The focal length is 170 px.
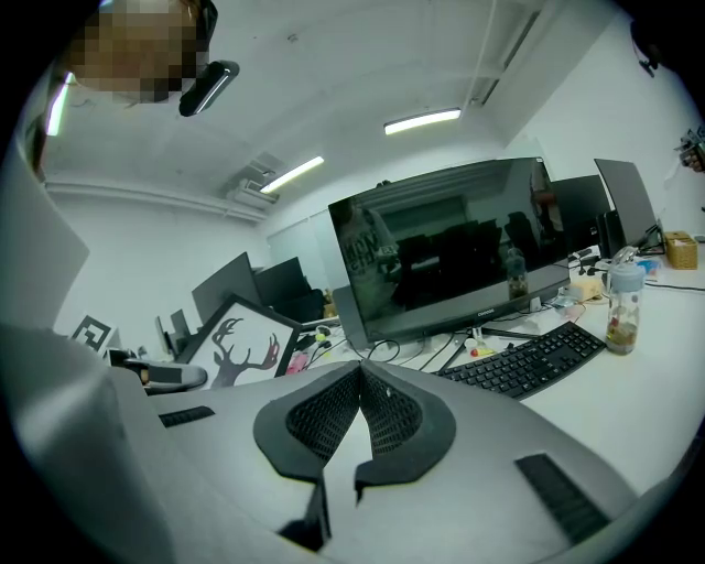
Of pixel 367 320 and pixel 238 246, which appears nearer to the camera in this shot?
pixel 367 320

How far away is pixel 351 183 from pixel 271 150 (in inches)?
60.67

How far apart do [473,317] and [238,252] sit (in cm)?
366.6

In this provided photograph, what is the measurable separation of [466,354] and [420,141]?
11.071 feet

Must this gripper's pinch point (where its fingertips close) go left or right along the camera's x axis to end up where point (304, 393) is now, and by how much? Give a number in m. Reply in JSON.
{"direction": "left", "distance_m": 0.018}

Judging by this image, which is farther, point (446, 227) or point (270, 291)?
point (270, 291)

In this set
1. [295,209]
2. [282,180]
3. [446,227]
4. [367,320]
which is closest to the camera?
[446,227]

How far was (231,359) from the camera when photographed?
0.195 metres

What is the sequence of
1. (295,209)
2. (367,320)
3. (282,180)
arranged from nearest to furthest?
(367,320)
(282,180)
(295,209)

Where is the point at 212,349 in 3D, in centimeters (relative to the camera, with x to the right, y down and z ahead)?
(-21.6, 10.0, 18.7)

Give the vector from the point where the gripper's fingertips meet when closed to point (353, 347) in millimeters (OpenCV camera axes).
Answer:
(-14, 186, 471)

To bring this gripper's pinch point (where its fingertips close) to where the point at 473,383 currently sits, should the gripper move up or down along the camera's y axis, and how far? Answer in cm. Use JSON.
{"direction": "down", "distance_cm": 13.8}

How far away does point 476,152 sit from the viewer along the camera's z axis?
2095 mm

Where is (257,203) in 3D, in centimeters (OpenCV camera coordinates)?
(-207.3, -160.0, 290.1)

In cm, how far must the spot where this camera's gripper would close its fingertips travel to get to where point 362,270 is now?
29.1

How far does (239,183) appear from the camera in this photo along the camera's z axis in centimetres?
238.4

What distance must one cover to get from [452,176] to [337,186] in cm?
296.7

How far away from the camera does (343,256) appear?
392 mm

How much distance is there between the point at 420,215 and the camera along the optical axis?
339 mm

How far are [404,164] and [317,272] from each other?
249.8cm

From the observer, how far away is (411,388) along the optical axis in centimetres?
7.0

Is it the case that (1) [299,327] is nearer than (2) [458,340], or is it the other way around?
(1) [299,327]

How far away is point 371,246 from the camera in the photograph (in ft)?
1.221

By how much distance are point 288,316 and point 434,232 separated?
2.894 feet

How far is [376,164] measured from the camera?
8.419 ft

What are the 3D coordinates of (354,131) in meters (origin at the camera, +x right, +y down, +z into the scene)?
(-0.087, -2.710, 2.402)

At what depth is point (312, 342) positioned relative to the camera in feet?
2.325
